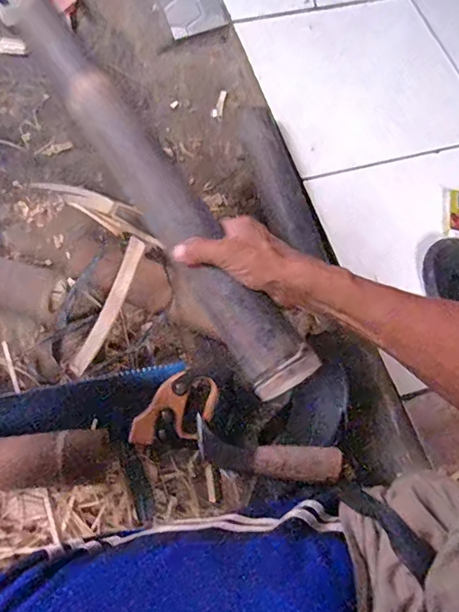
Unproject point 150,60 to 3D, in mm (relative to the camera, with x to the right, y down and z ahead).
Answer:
(-163, -505, 1003)

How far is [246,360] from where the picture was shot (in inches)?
18.48

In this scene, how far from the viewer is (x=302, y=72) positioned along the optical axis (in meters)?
1.056

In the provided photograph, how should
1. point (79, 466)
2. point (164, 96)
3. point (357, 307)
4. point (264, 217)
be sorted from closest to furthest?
point (357, 307)
point (79, 466)
point (264, 217)
point (164, 96)

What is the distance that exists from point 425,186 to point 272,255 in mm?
553

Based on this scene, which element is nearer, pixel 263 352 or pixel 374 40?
pixel 263 352

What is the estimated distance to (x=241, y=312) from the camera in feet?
1.548

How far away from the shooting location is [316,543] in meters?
0.387

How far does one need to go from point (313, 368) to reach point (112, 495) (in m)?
0.367

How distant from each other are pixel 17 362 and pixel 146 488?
0.263 m

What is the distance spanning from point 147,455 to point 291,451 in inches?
7.86

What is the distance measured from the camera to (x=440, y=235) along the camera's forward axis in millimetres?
803

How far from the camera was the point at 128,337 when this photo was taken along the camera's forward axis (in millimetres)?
757

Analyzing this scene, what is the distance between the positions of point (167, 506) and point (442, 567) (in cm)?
39.9

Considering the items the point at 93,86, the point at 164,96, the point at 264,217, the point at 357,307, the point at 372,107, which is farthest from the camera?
the point at 372,107

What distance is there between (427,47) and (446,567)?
0.966m

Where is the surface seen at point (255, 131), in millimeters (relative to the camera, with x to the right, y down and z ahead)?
(43, -296, 830)

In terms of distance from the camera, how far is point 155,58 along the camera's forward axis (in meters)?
1.000

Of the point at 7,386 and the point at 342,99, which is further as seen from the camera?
the point at 342,99

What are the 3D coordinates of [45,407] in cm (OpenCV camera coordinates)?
(-26.3, 14.6, 67.7)

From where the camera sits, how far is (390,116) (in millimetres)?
1041

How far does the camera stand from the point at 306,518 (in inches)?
15.76
